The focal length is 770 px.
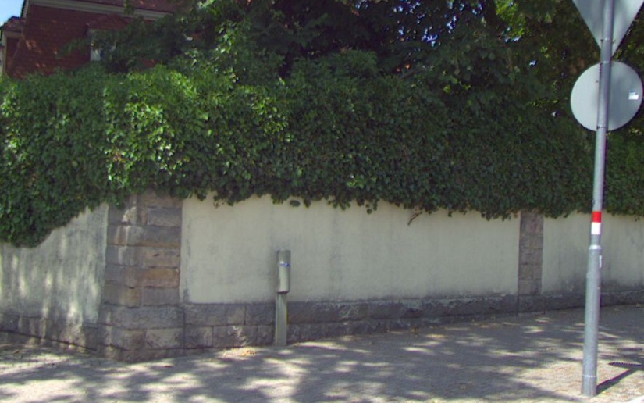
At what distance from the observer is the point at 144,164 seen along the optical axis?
791cm

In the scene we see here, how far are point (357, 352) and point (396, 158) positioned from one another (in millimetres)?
2649

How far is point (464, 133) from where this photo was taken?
10.8m

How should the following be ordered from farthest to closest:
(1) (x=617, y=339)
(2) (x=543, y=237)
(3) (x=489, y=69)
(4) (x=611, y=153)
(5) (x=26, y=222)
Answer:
(4) (x=611, y=153)
(2) (x=543, y=237)
(3) (x=489, y=69)
(1) (x=617, y=339)
(5) (x=26, y=222)

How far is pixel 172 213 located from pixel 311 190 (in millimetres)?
1926

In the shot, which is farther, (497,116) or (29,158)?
(497,116)

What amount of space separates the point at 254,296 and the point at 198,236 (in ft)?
3.31

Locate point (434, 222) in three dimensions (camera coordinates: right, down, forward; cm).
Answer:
(151, 29, 1091)

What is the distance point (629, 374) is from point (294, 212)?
153 inches

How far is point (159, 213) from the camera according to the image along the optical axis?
8.14 metres

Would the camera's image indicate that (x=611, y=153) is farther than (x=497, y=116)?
Yes

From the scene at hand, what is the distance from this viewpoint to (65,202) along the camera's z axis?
8.81 m

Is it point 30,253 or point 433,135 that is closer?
point 30,253

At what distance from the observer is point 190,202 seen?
27.7 feet

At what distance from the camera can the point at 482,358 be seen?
8.29 m

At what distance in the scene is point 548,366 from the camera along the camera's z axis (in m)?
8.05

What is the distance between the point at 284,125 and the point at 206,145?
108 cm

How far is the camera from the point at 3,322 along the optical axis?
9382 millimetres

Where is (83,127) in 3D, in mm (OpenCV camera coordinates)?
(-2592, -775, 8194)

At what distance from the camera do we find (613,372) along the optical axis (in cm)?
778

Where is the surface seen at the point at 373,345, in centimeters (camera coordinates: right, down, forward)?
(57, 158, 896)

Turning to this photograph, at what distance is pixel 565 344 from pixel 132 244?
16.8 feet

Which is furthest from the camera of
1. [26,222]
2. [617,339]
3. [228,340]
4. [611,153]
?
[611,153]
